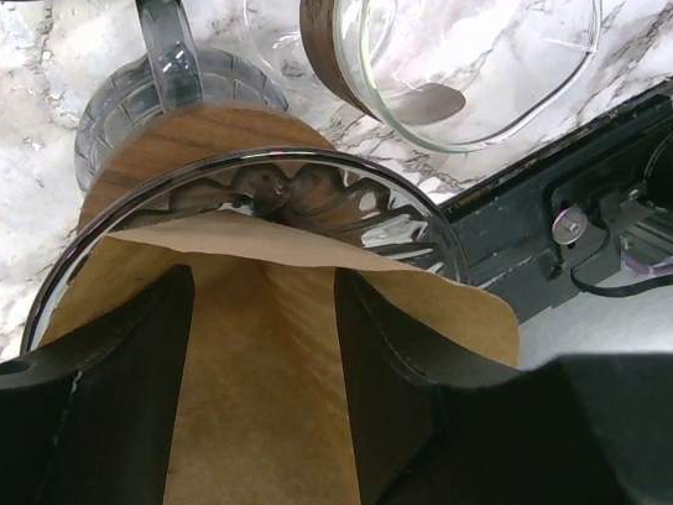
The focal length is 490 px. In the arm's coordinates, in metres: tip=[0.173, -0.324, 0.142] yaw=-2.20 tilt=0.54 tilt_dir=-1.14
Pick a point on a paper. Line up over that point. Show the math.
Paper: pixel (261, 425)
Where the gripper would land: (206, 158)
Offset right in the image ≈ -0.006 m, ignoring height (the point only appears right of the landing spot because of the viewpoint)
Offset up in the image ≈ -0.044 m
Image right, in the arm's axes = (cos(yaw), sin(yaw)) = (cos(-2.20), sin(-2.20)) = (-0.589, -0.808)
Image up, in the arm's axes = (-sin(yaw), cos(yaw)) = (0.808, -0.589)
Move = offset right × image right + offset up × image up = -0.006 × (-0.589, -0.808) + (-0.044) × (0.808, -0.589) = (-0.032, 0.031) m
Target = tip + move = (0.173, -0.324) + (-0.032, 0.031) = (0.141, -0.293) m
Distance to move = √((-0.032)² + 0.031²) = 0.045 m
Lined up before the move (within 0.02 m)? 0.045 ≥ 0.02, so no
